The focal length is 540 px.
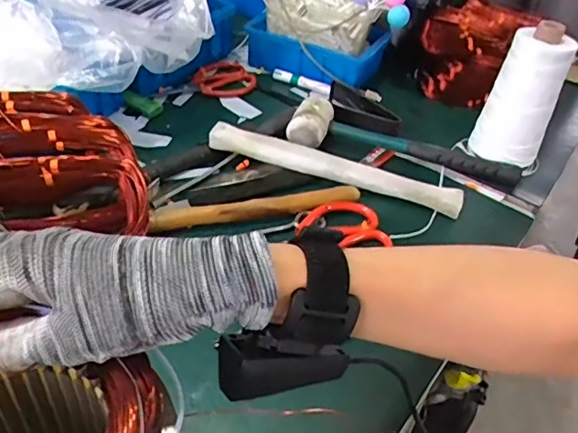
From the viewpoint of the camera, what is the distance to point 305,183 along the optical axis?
0.618 m

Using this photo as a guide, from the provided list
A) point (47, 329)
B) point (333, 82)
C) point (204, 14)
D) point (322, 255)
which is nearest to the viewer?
point (47, 329)

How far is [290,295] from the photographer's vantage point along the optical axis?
0.253 metres

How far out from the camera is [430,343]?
286mm

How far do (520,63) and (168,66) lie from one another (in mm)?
410

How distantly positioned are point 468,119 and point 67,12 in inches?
21.12

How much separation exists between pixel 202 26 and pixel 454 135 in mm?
377

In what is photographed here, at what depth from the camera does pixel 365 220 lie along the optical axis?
22.49 inches

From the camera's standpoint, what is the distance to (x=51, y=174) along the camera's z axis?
0.515 m

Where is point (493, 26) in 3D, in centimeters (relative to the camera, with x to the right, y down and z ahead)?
(31.1, -28.9, 82.0)

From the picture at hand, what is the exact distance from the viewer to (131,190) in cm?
52.4

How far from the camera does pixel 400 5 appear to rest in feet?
2.434

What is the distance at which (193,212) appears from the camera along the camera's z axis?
54.9cm

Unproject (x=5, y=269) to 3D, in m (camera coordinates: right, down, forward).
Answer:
(-0.122, 0.023, 0.230)

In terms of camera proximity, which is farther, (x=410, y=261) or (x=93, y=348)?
(x=410, y=261)

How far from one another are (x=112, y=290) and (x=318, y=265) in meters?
0.092

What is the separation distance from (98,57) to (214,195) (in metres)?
0.213

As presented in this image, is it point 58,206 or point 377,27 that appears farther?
point 377,27

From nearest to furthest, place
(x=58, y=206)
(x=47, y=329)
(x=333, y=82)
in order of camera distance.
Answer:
(x=47, y=329) < (x=58, y=206) < (x=333, y=82)

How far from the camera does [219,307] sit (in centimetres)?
24.1

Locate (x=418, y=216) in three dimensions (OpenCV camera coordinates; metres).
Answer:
(0.144, -0.001, 0.598)

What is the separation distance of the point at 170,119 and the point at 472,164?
0.388m
